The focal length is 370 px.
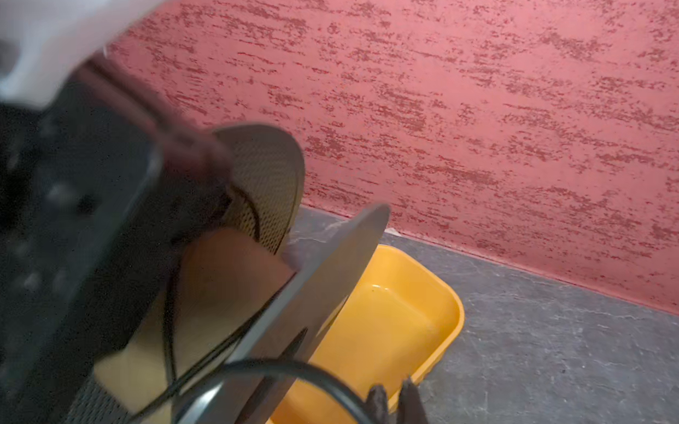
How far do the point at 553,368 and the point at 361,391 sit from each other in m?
0.24

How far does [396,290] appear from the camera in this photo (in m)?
0.50

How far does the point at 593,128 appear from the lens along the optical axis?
0.45 m

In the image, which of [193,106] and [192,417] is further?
[193,106]

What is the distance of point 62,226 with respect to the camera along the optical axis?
0.236 ft

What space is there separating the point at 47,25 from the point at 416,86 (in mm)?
488

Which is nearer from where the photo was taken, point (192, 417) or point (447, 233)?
point (192, 417)

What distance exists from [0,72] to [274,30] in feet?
1.75

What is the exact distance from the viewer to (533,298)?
52.3 centimetres

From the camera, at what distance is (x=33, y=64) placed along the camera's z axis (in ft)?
0.22

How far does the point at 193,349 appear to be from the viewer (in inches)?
6.20

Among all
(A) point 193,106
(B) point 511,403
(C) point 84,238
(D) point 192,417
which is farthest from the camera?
(A) point 193,106

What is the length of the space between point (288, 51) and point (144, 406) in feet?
1.62

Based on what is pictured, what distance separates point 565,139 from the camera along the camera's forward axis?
465 mm

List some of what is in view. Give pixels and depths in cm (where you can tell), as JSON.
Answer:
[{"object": "spool", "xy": [230, 277], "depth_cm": 17.1}, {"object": "cable", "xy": [299, 369]}]

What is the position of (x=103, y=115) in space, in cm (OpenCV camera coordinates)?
(-4.1, -1.6, 7.0)

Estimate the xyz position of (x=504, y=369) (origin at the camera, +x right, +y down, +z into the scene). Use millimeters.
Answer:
(203, 179, 434)

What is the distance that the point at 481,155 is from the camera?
522 millimetres
